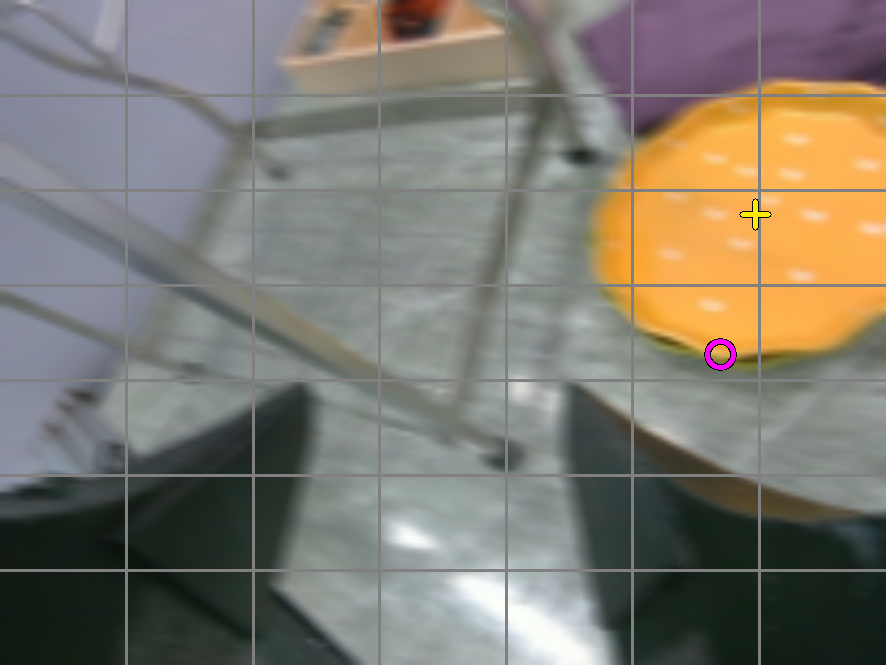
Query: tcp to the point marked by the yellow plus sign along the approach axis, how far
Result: 198 millimeters
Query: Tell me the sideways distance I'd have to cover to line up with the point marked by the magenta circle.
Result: 159 millimeters right
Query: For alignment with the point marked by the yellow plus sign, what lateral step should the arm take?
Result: 196 millimeters right
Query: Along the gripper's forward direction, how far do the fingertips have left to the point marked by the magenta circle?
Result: 111 millimeters
